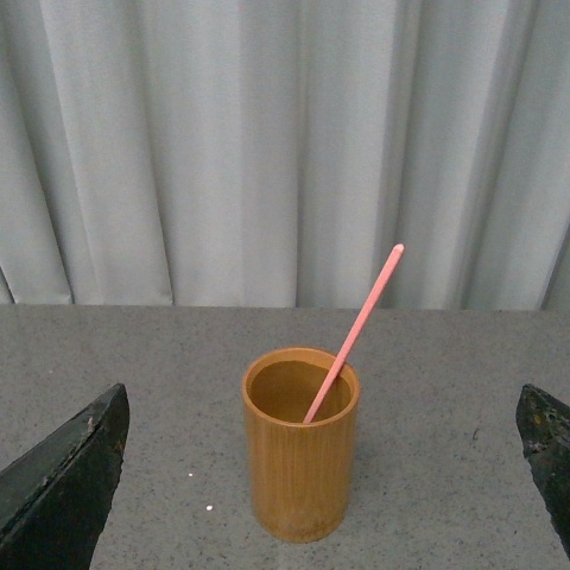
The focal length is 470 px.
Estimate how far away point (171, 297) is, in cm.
65.8
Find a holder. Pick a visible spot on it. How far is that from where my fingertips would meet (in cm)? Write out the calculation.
Where the fingertips would meet: pixel (311, 396), depth ≈ 10.0 cm
Holder: pixel (301, 456), depth ≈ 31.3 cm
Forward = object depth − fingertip depth = 31.3 − 10.0 = 21.3 cm
Right of the fingertips ≈ 0.9 cm
Down from the fingertips ≈ 8.7 cm
Straight-line distance = √(forward² + right² + down²) = √(21.3² + 0.9² + 8.7²) = 23.0 cm
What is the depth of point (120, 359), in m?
0.55
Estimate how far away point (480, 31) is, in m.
0.50
